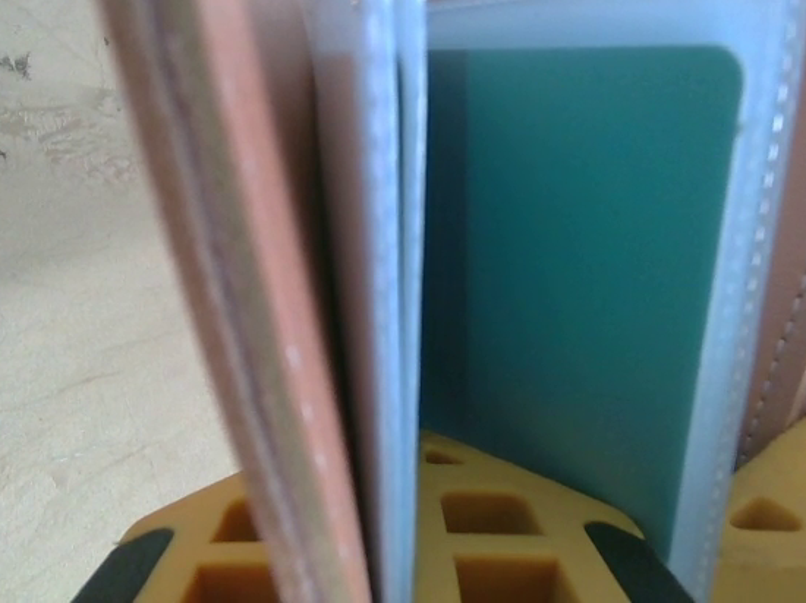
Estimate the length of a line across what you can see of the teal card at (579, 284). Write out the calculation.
True size ≈ 5.3 cm
Edges: (575, 487), (585, 48)
Apparent size = √((585 − 575)² + (487 − 48)²) = 439 px
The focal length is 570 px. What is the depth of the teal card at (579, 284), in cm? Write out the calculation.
Depth = focal length × true size ÷ apparent size = 570 × 5.3 ÷ 439 = 6.9 cm
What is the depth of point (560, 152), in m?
0.066
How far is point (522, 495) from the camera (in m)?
0.069
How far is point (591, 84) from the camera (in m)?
0.062
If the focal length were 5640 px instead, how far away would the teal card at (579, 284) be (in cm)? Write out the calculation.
Depth = focal length × true size ÷ apparent size = 5640 × 5.3 ÷ 439 = 68.1 cm
